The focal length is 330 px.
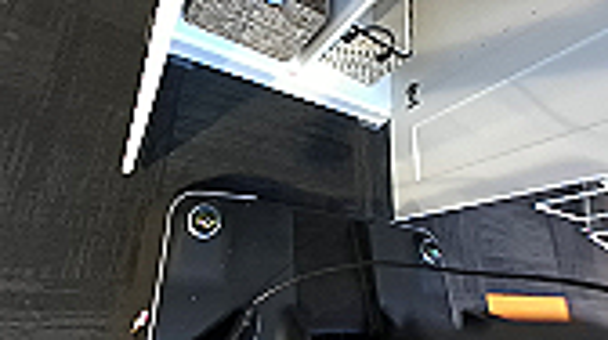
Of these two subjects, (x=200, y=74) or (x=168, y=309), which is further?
(x=200, y=74)

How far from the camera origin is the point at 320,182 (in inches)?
40.02

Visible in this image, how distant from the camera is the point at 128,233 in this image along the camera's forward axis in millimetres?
712

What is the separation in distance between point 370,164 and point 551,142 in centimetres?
57.9

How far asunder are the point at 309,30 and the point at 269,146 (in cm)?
33.2

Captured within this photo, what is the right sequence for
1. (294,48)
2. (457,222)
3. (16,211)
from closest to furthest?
1. (16,211)
2. (294,48)
3. (457,222)

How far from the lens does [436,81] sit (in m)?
0.916

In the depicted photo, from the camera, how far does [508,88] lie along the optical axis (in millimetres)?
726

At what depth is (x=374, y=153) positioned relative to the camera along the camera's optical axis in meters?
1.172

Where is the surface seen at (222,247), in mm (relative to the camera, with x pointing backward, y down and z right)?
(-528, 112, -126)

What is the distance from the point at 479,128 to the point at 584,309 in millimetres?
1521

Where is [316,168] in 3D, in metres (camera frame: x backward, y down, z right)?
(-1.025, -0.034, 0.053)

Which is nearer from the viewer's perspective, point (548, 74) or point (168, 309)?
point (168, 309)

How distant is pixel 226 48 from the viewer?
871mm

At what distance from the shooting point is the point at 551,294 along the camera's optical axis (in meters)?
1.504

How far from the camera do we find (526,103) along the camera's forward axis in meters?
0.686

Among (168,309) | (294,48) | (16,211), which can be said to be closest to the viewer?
(168,309)

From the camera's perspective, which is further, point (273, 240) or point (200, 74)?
point (200, 74)

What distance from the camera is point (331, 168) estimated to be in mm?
1054

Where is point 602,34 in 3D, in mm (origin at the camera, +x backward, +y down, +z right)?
(-602, -271, 566)

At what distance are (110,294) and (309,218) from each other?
44.0cm

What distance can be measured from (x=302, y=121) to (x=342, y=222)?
1.398 feet

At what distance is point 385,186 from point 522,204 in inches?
35.55
